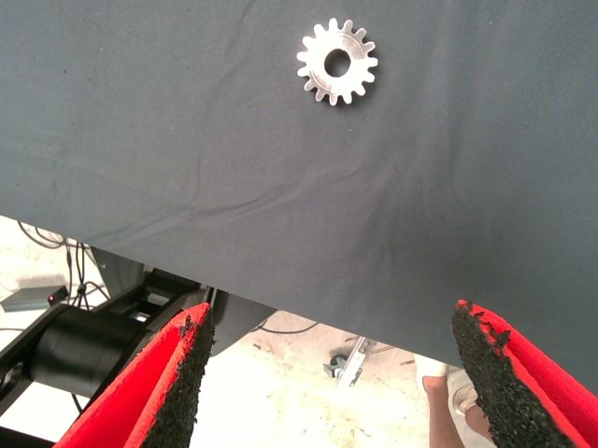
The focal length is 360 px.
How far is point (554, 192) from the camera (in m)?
0.27
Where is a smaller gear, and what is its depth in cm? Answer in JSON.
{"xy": [331, 39], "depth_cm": 23.4}
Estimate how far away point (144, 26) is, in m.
0.25
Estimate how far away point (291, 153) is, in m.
0.27
